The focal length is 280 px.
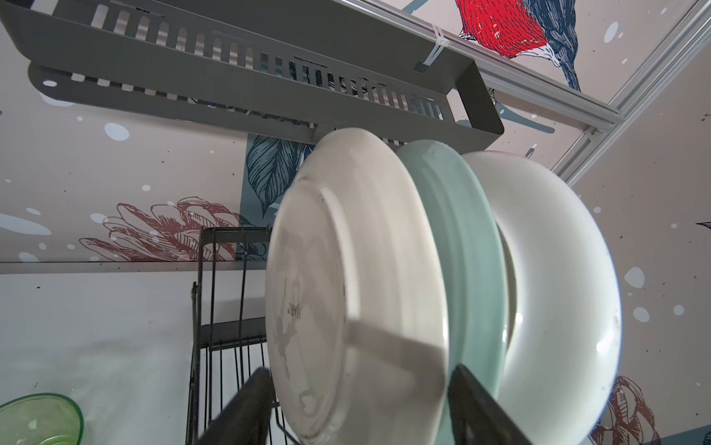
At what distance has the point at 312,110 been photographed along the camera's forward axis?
0.231m

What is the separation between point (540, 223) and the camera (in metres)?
0.142

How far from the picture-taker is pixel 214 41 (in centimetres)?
26.2

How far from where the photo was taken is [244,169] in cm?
44.2

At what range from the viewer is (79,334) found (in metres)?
0.372

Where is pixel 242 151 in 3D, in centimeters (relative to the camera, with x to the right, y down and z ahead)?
(-16.8, -9.9, 42.2)

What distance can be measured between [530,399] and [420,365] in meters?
0.085

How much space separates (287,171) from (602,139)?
61.5 centimetres

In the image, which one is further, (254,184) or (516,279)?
(254,184)

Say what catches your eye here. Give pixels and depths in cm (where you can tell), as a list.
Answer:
- pale green plate (464, 249)
- white plate (351, 275): 10.0 cm

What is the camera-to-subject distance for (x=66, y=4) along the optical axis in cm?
21.6

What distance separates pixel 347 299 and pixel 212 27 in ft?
0.960

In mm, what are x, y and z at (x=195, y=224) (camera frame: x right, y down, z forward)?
(-267, 2, 476)

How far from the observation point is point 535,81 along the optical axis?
41.0 centimetres

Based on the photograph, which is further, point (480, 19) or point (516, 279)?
point (480, 19)

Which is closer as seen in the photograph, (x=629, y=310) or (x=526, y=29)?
(x=526, y=29)

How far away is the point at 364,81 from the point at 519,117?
0.344 m

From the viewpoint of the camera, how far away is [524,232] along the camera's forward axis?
0.143 metres
